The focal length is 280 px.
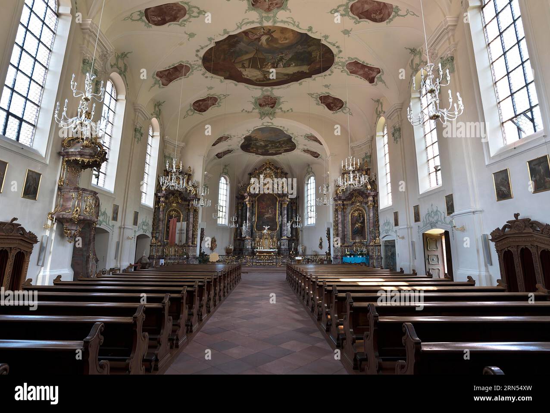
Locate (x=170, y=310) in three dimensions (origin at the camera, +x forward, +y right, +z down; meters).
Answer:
(4.23, -1.56, 1.55)

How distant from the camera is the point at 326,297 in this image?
16.7 feet

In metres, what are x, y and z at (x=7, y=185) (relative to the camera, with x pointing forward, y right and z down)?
(5.92, -5.60, -0.44)

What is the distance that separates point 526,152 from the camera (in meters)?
5.97

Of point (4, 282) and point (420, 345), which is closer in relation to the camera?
point (420, 345)

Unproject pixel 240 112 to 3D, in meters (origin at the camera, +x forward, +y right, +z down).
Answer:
(17.78, -2.15, -5.86)

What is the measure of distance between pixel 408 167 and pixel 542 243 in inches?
260

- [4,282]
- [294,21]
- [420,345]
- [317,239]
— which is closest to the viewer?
[420,345]

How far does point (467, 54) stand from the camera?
7.68m

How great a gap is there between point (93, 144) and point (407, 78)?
11.5 m

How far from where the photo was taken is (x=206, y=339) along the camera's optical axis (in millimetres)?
4411

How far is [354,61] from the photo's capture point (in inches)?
489

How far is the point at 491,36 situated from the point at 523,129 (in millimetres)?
2775

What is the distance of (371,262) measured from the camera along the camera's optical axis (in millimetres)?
14633

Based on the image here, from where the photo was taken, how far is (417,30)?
9915mm

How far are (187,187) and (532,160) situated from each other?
13783mm

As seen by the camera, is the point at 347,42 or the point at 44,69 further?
the point at 347,42

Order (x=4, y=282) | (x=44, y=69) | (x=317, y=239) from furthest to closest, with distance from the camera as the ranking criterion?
(x=317, y=239), (x=44, y=69), (x=4, y=282)

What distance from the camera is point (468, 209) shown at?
24.3 ft

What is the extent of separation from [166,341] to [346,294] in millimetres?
2270

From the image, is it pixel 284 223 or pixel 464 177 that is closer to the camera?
pixel 464 177

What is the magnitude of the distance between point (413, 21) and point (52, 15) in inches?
430

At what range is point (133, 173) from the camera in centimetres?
1220
